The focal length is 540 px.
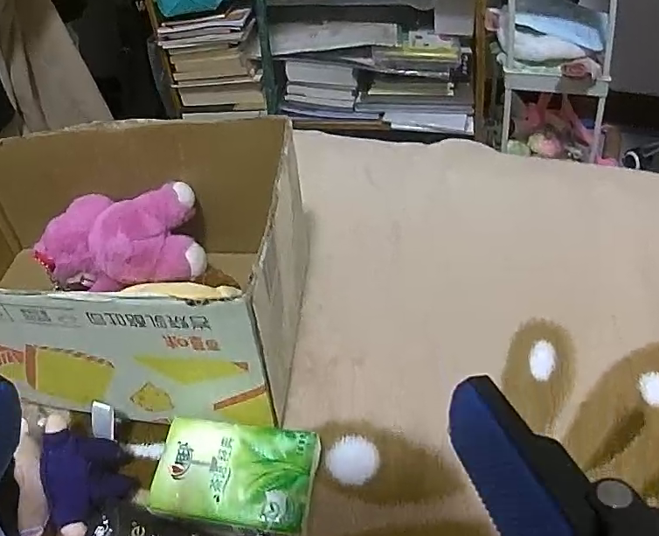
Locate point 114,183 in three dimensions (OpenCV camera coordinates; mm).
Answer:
(-147, -58, 347)

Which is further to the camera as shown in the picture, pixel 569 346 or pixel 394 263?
pixel 394 263

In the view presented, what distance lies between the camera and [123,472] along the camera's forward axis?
0.905 feet

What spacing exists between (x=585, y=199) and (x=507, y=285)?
0.13 meters

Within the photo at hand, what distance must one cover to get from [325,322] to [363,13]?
0.88m

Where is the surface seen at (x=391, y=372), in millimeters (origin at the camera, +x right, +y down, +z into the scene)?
(37, 62, 315)

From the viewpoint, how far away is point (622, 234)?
38.1cm

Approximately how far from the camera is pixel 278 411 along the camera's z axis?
0.28m

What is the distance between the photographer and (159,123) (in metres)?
0.32

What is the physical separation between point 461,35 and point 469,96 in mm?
132

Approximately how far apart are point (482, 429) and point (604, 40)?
0.96 m

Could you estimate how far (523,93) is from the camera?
1122 mm

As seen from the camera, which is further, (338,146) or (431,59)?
(431,59)

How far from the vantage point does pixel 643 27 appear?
1.08 meters

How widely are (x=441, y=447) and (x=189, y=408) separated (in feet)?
0.45

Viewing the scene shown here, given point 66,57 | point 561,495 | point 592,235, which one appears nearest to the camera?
point 561,495

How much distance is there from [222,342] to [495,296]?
19.9cm

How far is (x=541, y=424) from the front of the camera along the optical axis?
0.28 m

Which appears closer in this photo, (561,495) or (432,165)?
(561,495)

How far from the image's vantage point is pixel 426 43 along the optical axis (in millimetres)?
1041

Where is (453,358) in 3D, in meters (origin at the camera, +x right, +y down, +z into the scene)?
(0.076, 0.054, 0.319)

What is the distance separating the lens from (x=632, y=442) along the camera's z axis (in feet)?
0.86

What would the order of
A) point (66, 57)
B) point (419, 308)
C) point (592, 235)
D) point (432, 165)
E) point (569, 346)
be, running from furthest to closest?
point (66, 57) > point (432, 165) > point (592, 235) > point (419, 308) > point (569, 346)
